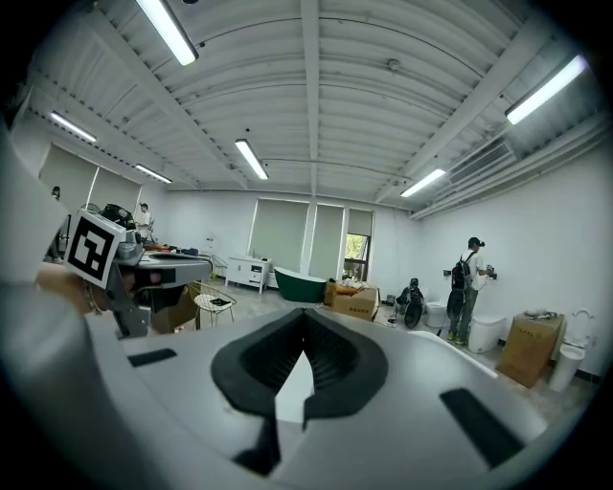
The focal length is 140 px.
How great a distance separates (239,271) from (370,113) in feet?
12.479

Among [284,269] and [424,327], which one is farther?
[284,269]

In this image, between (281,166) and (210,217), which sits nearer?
(281,166)

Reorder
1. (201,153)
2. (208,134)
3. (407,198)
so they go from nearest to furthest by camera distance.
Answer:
(208,134) → (201,153) → (407,198)

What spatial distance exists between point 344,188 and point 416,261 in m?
2.782

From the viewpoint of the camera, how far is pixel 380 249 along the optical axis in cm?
353.5

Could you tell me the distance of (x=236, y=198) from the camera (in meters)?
3.967

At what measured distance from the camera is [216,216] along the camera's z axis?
12.926ft

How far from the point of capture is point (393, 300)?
318.7 centimetres

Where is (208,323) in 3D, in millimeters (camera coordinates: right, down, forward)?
(-1290, 1100, 1537)

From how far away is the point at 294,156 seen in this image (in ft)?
8.023

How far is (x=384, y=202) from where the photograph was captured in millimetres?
3431

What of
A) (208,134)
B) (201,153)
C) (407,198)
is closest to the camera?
(208,134)

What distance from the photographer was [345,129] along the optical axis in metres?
1.665

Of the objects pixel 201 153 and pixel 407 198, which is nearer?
pixel 201 153

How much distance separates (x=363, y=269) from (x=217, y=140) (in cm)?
438.3

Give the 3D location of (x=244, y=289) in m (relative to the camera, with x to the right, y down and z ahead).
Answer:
(-1.510, 1.202, 3.296)

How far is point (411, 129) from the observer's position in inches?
53.05

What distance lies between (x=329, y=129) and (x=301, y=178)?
1596 millimetres

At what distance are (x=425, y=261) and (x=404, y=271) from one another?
0.607m

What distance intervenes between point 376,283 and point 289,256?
240.6 centimetres

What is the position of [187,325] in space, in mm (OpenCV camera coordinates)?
(-1379, 990, 1249)

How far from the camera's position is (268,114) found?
1527 millimetres
